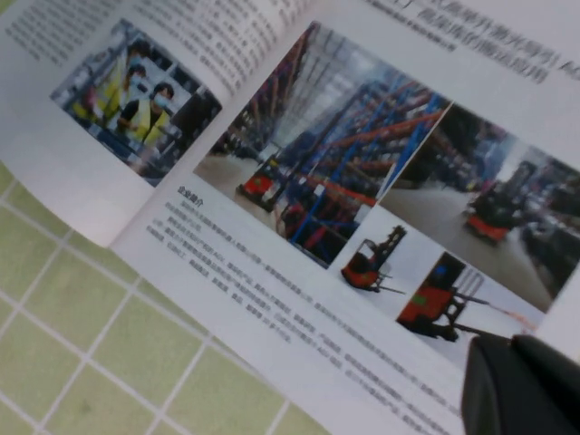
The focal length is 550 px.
Quick one: depth of the spot at (80, 164)? [cm] Format: JSON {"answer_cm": 30.3}
Depth of the spot at (373, 288) from the viewer? [cm] Format: JSON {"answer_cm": 26.2}
Quick one: depth of the spot at (106, 333)? [cm] Format: JSON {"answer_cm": 27.8}
Determine whether the spot at (369, 225) is positioned at a distance of less than 40 cm from the camera. Format: JSON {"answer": true}
Camera-to-spot at (460, 246) range? [cm] Format: JSON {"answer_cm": 26.2}
the spot at (246, 111) further than 70 cm from cam
Format: JSON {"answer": false}
I want to know how far the spot at (93, 333) is from the camera. [cm] Format: JSON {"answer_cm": 27.9}
